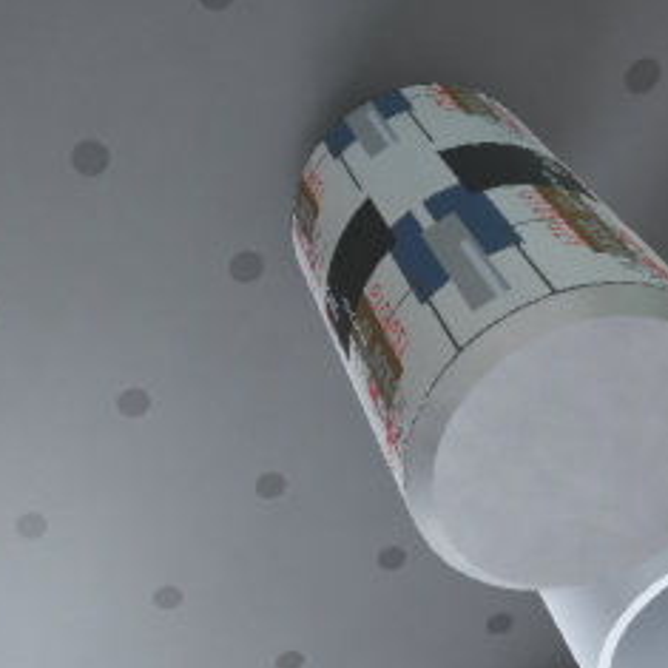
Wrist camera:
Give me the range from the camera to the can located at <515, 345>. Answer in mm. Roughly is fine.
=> 216mm
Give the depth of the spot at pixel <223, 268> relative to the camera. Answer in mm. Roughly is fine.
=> 333mm
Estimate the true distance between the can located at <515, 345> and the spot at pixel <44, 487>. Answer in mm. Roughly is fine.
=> 180mm
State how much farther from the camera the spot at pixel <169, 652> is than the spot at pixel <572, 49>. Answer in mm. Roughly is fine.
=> 63mm
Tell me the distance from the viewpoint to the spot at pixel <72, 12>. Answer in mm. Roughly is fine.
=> 296mm
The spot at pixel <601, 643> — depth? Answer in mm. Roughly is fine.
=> 296mm
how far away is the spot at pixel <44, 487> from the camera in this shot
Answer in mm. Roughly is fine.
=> 351mm
